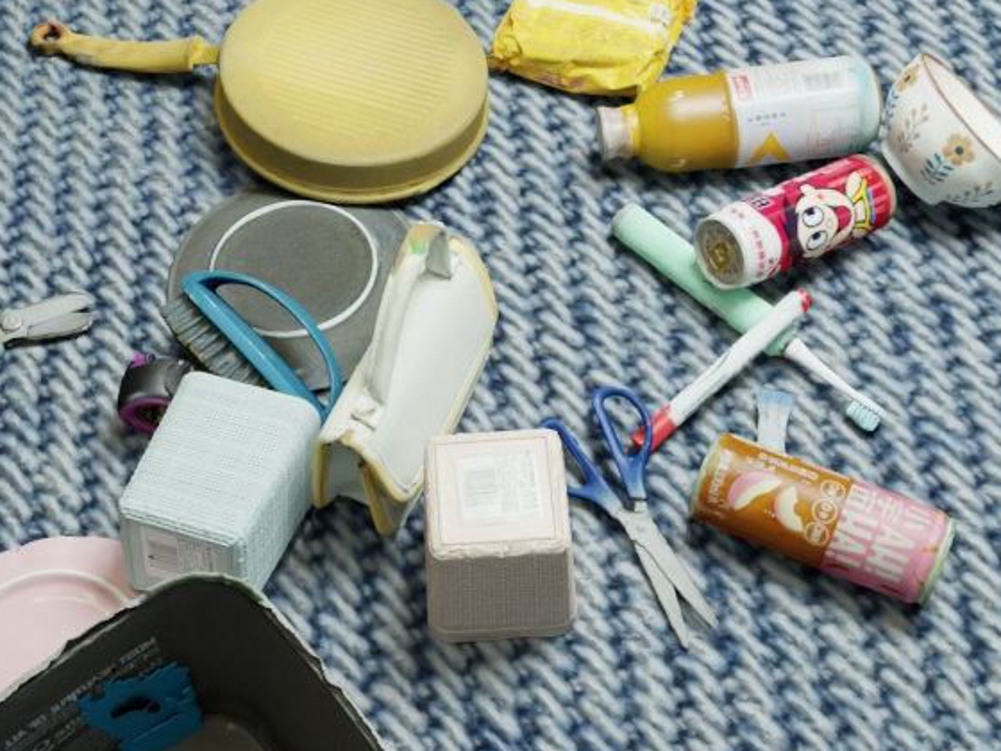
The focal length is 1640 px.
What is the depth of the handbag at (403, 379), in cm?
97.6
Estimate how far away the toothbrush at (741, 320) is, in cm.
106.9
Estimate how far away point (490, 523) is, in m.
0.906
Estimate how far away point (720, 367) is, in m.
1.026
